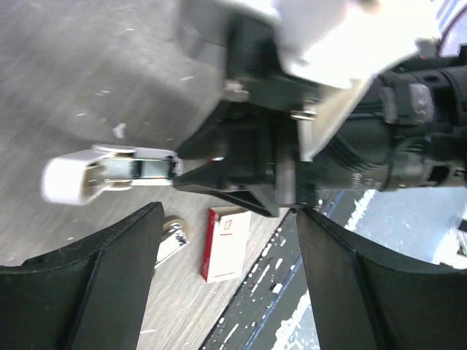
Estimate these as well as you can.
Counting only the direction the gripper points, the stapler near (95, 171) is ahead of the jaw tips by 1.7 centimetres.
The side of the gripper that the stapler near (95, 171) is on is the left.
